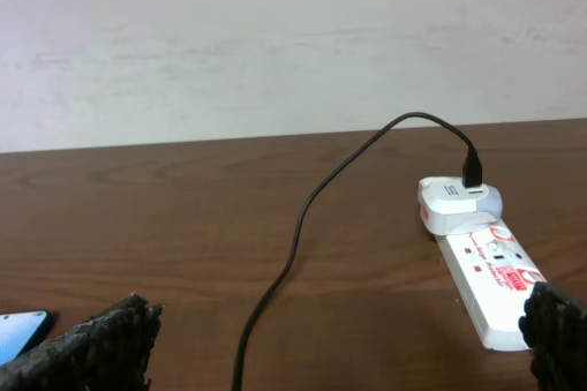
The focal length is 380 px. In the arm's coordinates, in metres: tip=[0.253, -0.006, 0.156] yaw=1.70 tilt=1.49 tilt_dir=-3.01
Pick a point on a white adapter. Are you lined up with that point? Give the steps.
White adapter: pixel (452, 197)
Spot straight below the gripper: below the image
Gap right in the image ≈ 0.105 m
Gap up in the image ≈ 0.223 m
Image right, in the arm's axes = (cos(yaw), sin(yaw)) = (cos(1.70), sin(1.70)) = (-0.129, 0.992)
Image up, in the arm's axes = (-sin(yaw), cos(yaw)) = (-0.992, -0.129)
Move = gap right · image right + gap up · image up = 0.105 · (-0.129, 0.992) + 0.223 · (-0.992, -0.129) = (-0.235, 0.075) m
Target = tip + move = (0.253, -0.006) + (-0.235, 0.075) = (0.018, 0.069) m
Length of the move = √((-0.235)² + 0.075²) = 0.247 m
Lined up (within 0.02 m)? 0.247 ≥ 0.02, so no
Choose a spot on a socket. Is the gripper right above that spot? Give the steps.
Socket: pixel (487, 271)
Spot straight below the gripper: below the image
Gap right in the image ≈ 0.119 m
Gap up in the image ≈ 0.164 m
Image right, in the arm's axes = (cos(yaw), sin(yaw)) = (cos(1.70), sin(1.70)) = (-0.129, 0.992)
Image up, in the arm's axes = (-sin(yaw), cos(yaw)) = (-0.992, -0.129)
Move = gap right · image right + gap up · image up = 0.119 · (-0.129, 0.992) + 0.164 · (-0.992, -0.129) = (-0.178, 0.097) m
Target = tip + move = (0.253, -0.006) + (-0.178, 0.097) = (0.075, 0.091) m
Length of the move = √((-0.178)² + 0.097²) = 0.203 m
Lined up (within 0.02 m)? 0.203 ≥ 0.02, so no
